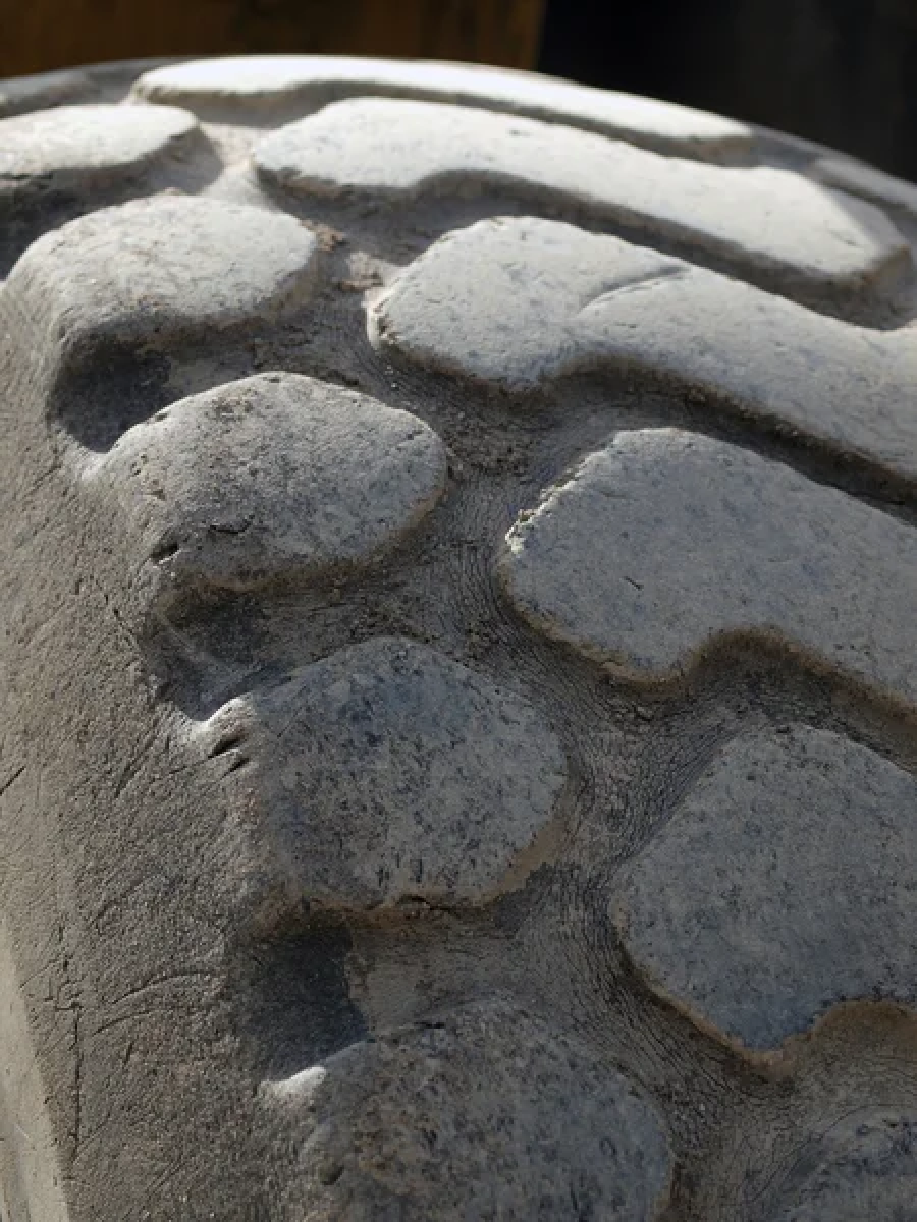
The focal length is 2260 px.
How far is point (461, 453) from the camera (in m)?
0.656
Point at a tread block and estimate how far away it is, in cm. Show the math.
Pixel: (591, 184)
Opposite edges: (280, 129), (903, 245)
Apparent size = √((903 - 280)² + (245 - 129)²) = 634 px
Physical size ≈ 22.0 cm
Depth = focal length × physical size / apparent size = 2260 × 22.0 / 634 = 78.4 cm
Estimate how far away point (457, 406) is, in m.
0.668
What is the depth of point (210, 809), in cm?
58.9
